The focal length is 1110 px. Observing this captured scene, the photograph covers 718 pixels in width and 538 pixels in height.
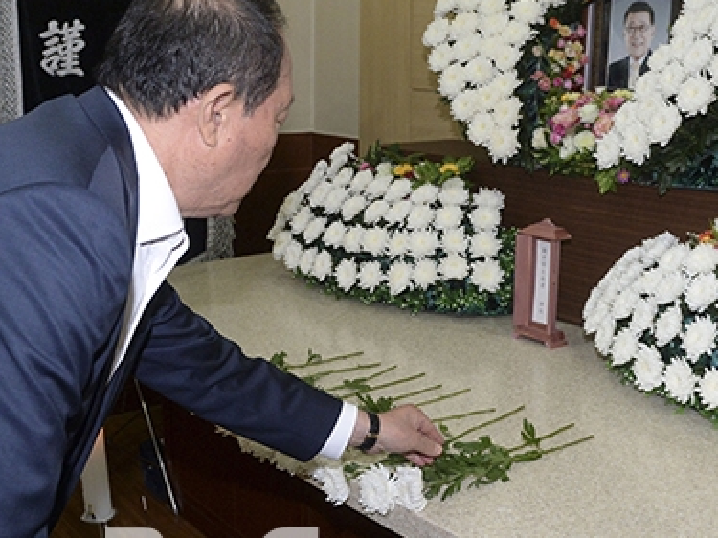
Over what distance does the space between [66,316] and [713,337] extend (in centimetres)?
132

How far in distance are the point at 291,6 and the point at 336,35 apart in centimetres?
22

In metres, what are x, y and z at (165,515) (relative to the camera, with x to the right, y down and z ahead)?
(-0.57, 0.73, 3.27)

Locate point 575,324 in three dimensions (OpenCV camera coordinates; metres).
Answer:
(0.52, 0.13, 2.72)

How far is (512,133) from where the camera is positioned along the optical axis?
266 cm

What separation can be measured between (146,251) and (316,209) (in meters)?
1.79

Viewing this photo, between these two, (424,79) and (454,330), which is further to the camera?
(424,79)

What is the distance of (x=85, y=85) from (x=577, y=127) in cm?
163

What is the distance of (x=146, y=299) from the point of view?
1398 mm

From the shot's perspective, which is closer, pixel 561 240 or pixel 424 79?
pixel 561 240

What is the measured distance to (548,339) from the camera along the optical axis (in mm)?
2549

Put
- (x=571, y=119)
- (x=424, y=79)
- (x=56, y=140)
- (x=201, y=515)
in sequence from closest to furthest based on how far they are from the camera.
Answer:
(x=56, y=140) < (x=571, y=119) < (x=201, y=515) < (x=424, y=79)

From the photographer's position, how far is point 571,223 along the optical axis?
267cm

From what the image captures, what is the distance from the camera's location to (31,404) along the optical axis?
1061mm

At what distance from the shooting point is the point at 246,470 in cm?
284

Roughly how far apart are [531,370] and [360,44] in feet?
6.55

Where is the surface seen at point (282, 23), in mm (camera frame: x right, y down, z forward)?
(-93, -296, 1339)

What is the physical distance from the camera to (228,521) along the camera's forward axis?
2.99m

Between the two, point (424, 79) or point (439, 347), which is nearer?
point (439, 347)

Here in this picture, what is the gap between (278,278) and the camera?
3230 mm

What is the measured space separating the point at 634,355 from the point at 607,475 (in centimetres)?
38

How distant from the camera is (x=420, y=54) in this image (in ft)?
12.4

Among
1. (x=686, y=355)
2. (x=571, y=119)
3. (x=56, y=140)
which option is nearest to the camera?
(x=56, y=140)
